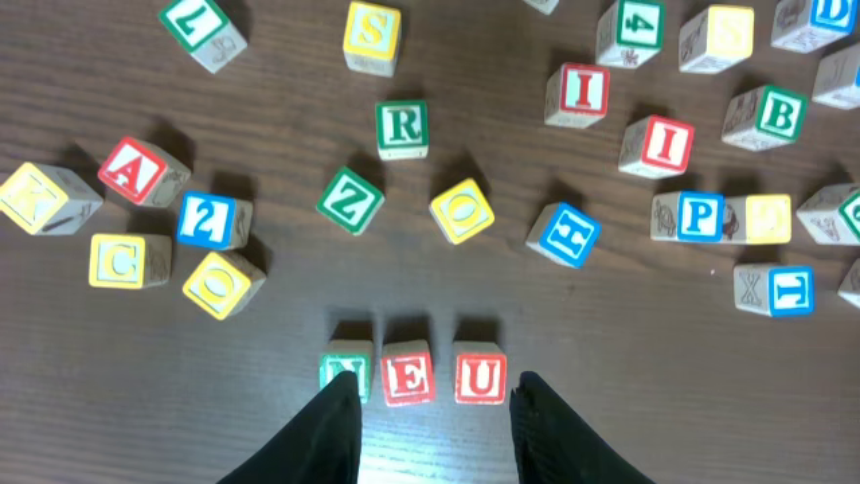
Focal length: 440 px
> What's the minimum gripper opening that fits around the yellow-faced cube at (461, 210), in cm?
3.0 cm
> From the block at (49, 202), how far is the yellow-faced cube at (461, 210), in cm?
23.4 cm
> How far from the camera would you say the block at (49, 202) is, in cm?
24.3 cm
